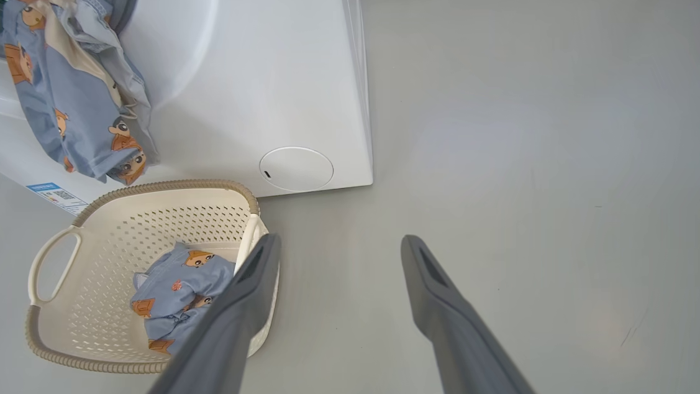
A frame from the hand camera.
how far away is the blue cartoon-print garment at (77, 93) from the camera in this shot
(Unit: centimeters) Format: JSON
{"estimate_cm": 25.0}
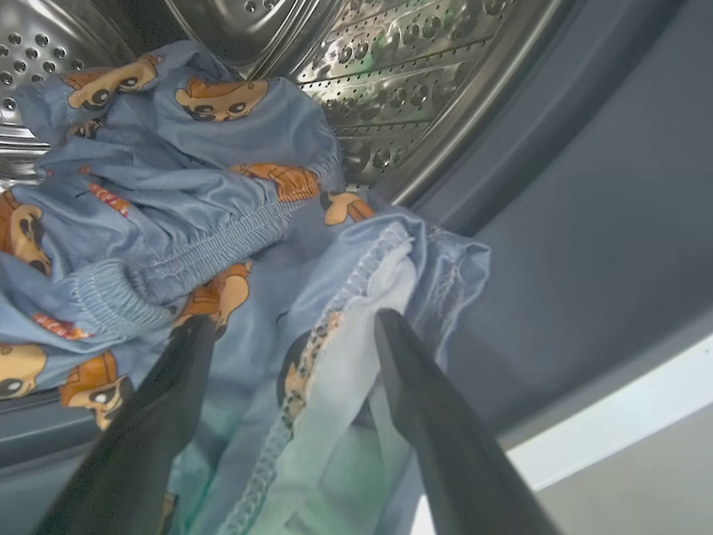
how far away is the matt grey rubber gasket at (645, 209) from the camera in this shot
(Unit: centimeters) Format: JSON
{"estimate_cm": 9.4}
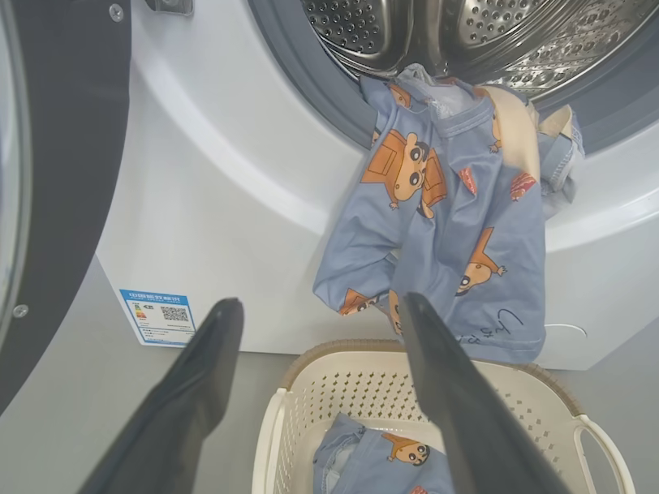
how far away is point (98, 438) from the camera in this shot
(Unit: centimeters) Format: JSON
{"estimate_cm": 41.1}
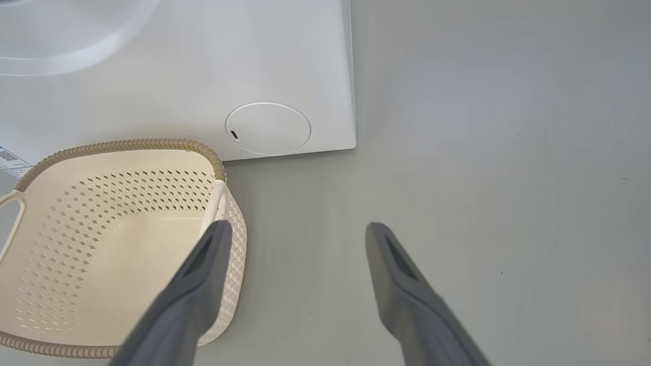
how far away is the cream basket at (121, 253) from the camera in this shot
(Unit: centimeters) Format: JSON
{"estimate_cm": 46.5}
